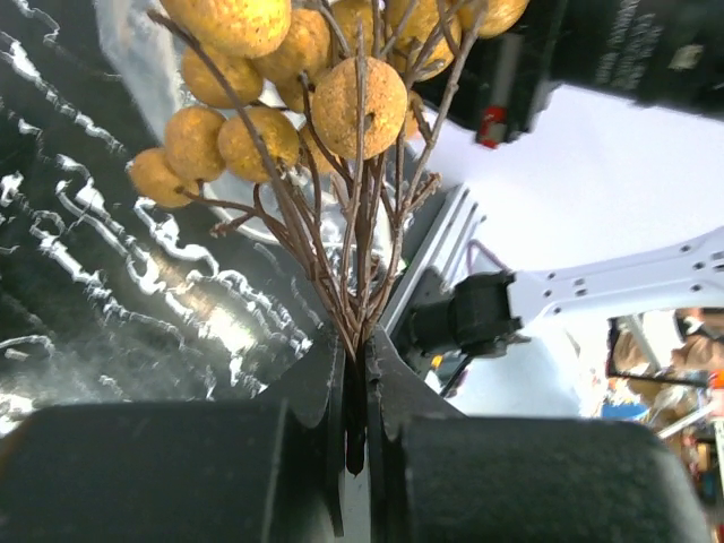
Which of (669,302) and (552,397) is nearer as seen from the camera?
(669,302)

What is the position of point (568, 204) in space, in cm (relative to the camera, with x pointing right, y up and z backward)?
(33.0, 11.5, -70.8)

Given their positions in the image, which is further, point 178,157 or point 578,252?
point 578,252

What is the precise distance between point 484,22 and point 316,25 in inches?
2.86

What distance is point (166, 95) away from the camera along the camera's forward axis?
1.321 ft

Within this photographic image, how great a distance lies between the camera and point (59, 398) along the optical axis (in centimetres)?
28.9

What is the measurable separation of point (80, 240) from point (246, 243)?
13.9 cm

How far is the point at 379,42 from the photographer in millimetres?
123

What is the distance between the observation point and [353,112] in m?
0.105

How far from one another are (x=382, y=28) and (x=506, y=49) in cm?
6.2

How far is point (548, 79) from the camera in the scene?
0.168m

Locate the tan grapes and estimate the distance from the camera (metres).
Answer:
(356, 108), 0.104 metres

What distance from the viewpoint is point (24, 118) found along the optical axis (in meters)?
0.317

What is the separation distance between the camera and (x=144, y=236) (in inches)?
14.01

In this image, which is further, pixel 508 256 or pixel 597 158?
pixel 508 256

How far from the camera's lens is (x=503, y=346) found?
1.510ft

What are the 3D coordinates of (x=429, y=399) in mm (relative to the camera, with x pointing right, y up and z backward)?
(12, -23, -83)

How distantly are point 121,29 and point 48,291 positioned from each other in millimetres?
246
